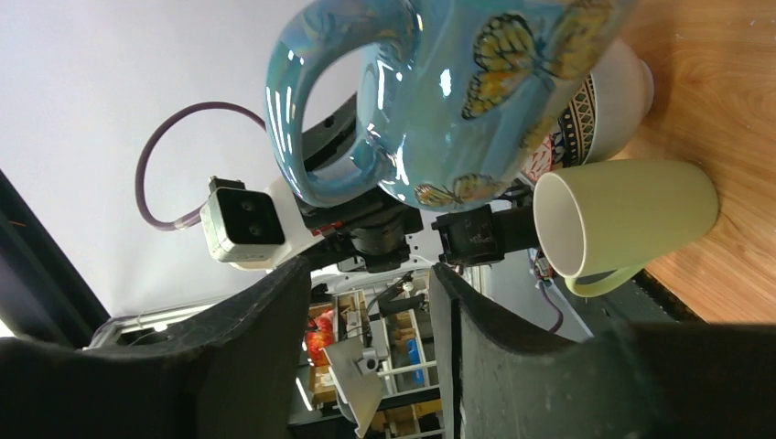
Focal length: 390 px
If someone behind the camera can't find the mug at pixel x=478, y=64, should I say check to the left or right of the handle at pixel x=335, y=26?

right

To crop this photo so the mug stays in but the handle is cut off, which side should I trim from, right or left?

left

